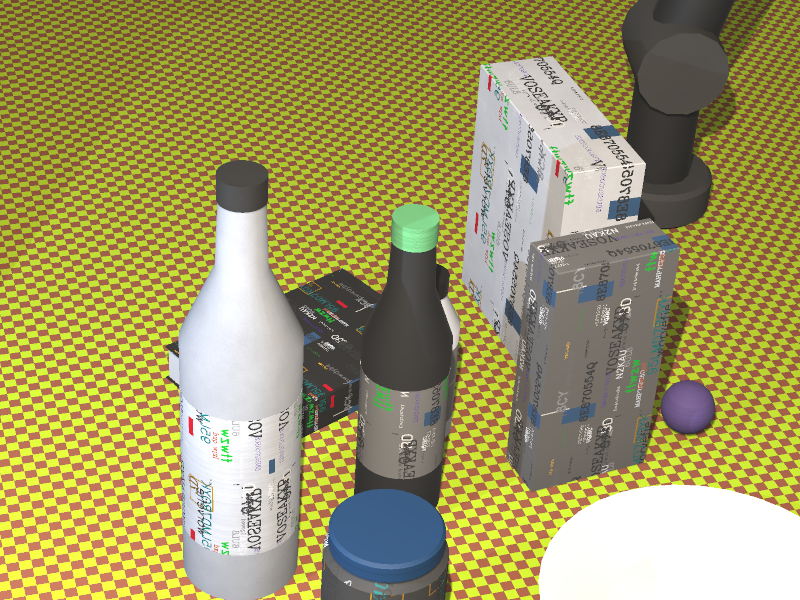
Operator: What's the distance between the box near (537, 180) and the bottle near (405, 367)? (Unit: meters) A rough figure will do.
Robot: 0.21 metres.
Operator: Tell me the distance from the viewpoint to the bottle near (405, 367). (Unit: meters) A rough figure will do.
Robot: 1.16 metres.
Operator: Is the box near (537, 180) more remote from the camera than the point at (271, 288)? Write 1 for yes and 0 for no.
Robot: 1
